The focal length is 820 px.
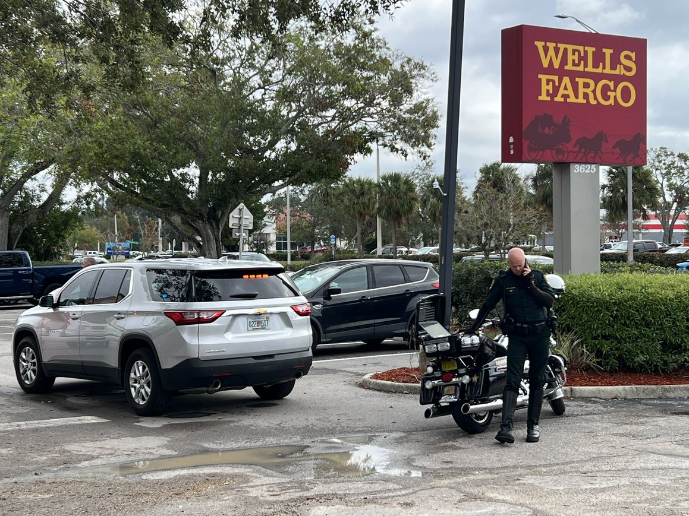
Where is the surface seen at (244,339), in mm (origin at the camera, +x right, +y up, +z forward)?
(-1079, -880, 8902)

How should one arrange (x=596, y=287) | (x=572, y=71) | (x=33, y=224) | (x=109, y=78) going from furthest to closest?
(x=33, y=224), (x=572, y=71), (x=109, y=78), (x=596, y=287)

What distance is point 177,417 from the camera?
9061 millimetres

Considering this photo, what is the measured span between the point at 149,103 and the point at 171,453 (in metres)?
25.2

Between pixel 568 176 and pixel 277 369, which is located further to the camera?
pixel 568 176

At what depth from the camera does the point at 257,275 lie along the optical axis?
937 centimetres

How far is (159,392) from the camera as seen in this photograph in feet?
29.0

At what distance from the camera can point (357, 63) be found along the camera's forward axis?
3167 cm

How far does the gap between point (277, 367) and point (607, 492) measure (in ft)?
13.7

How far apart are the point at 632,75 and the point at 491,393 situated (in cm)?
1140

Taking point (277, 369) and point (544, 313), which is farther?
point (277, 369)

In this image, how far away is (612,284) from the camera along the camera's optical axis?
36.6 feet

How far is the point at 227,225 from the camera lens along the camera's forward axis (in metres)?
63.7

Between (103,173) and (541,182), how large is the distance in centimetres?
3128

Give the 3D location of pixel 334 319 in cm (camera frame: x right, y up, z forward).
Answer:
(-17, -106, 1425)

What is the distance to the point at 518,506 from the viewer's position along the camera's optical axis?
5526 mm

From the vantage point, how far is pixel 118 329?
9385mm

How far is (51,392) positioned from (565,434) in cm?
682

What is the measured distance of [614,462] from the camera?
6772mm

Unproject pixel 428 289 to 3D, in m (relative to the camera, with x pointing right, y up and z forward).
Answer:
(1.56, -0.59, 15.33)

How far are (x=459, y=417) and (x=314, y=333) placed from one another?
6.51m

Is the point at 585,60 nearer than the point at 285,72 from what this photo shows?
Yes

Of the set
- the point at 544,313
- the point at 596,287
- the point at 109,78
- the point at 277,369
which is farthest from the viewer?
the point at 109,78
